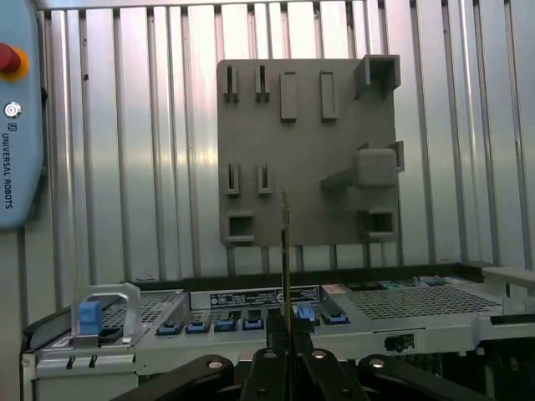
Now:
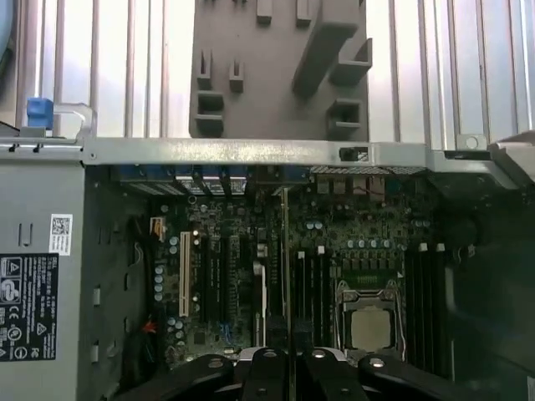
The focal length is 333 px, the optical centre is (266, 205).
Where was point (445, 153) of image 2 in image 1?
[491, 319]
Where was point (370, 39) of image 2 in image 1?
[401, 142]
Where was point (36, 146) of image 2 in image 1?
[91, 359]
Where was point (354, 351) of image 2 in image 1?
out of view
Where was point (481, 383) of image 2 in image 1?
out of view
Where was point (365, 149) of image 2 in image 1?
[411, 337]
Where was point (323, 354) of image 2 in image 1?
on the gripper
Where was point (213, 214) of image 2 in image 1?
hidden
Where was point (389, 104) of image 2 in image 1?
[420, 196]
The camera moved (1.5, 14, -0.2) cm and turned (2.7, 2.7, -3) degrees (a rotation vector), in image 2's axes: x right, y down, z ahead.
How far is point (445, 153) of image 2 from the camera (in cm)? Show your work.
Same point in image 1: (491, 319)
Lens distortion: small
With the camera's turn undone = (491, 319) rotated by (-2.7, -2.7, 3) degrees = (466, 344)
Disparity in y = 344 − 153 = 191 px
Pixels from centre = 344 − 205 = 139 px
Depth = (focal length × move down − pixels from centre × move ahead) ÷ disparity = (333 × 14 − 139 × (-0.2)) ÷ 191 = (4662 − (-27.8)) ÷ 191 = 4689.8 ÷ 191 = 24.6 cm
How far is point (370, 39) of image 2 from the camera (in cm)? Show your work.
Same point in image 1: (401, 142)
Lens distortion: small
With the camera's turn undone = (401, 142) rotated by (-2.7, -2.7, 3) degrees = (385, 166)
Disparity in y = 166 − 39 = 127 px
Pixels from centre = 166 − 205 = -39 px
Depth = (focal length × move down − pixels from centre × move ahead) ÷ disparity = (333 × 14 − (-39) × (-0.2)) ÷ 127 = (4662 − 7.8) ÷ 127 = 4654.2 ÷ 127 = 36.6 cm
